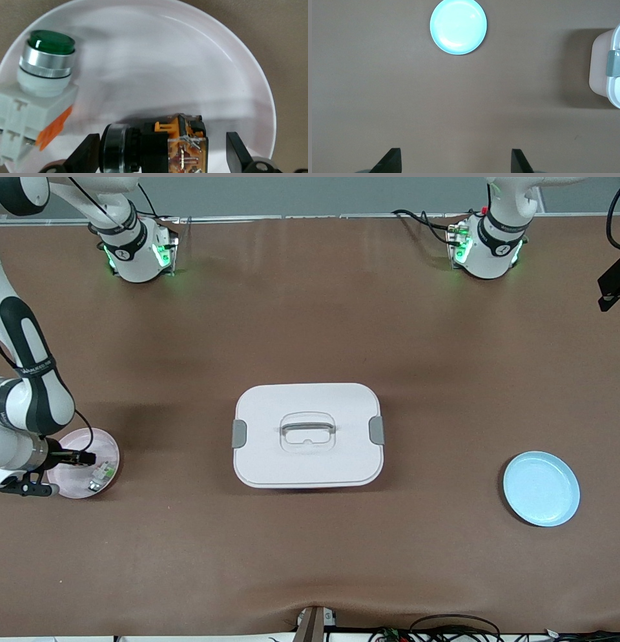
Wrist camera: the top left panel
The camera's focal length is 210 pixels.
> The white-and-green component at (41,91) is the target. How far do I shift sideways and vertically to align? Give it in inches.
2.6 to the left, 1.8 up
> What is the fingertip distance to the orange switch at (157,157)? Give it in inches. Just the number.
1.3
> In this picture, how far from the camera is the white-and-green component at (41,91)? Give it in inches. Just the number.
4.7
